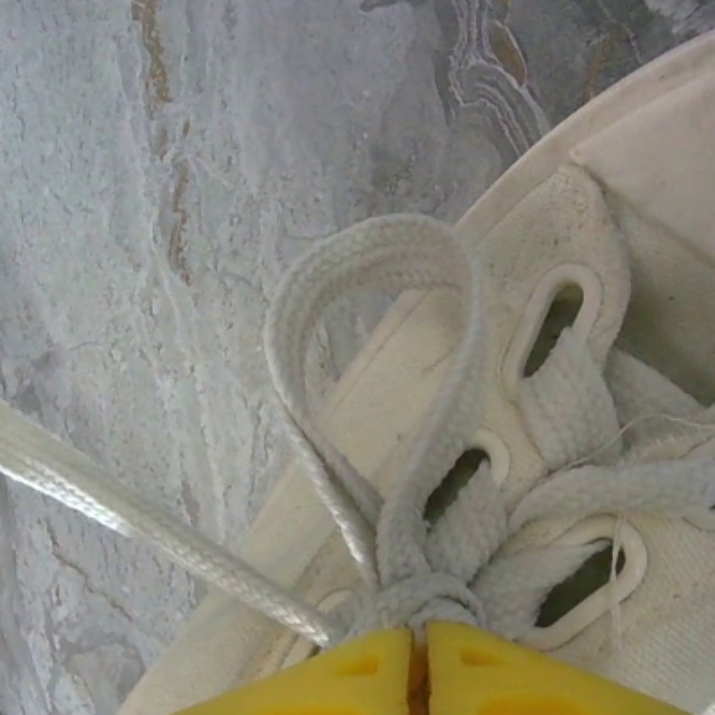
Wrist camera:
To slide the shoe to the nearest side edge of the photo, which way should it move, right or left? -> Right.
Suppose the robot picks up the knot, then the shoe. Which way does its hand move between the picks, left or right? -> Right.
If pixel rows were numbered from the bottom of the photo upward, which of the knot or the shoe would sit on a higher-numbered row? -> The shoe.
